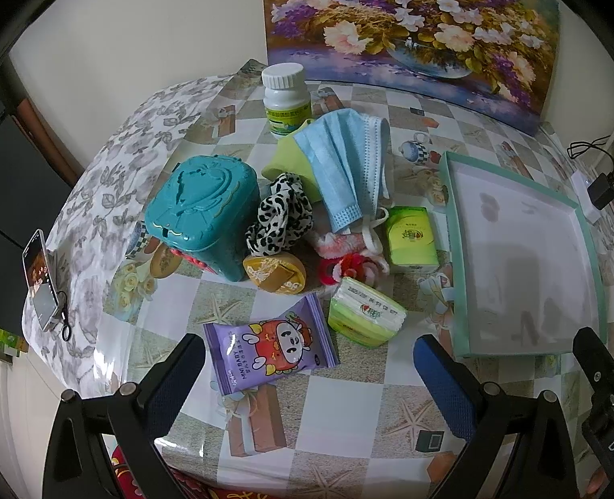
The distance from the camera to the green tissue box located at (411, 241) is 213 mm.
The vector from the green tissue box located at (411, 241) to the purple snack packet located at (271, 349) has a length of 155 mm.
Taking depth into account, the round yellow tin located at (275, 273) and the blue face mask located at (345, 170) are 94 mm apart.
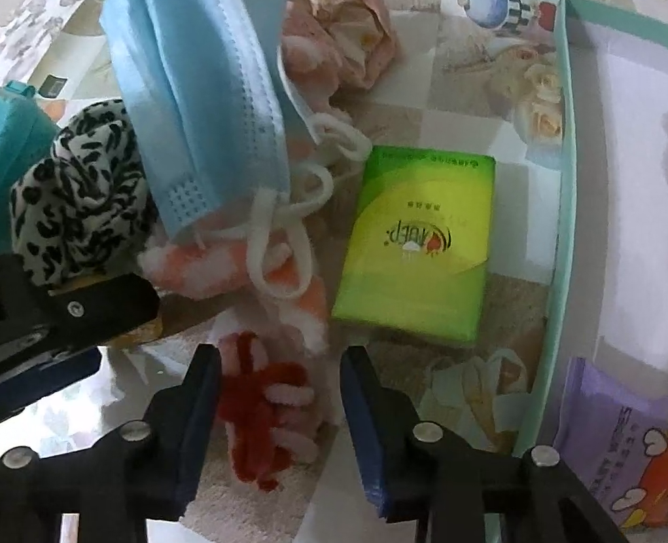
The distance from the camera to the orange-white plush located at (204, 273) is 118 mm.
The vector from the orange-white plush located at (204, 273) to the point at (159, 324) has a length of 47 mm.
Taking depth into account, the point at (191, 233) and the point at (50, 380) are 93 mm apart.
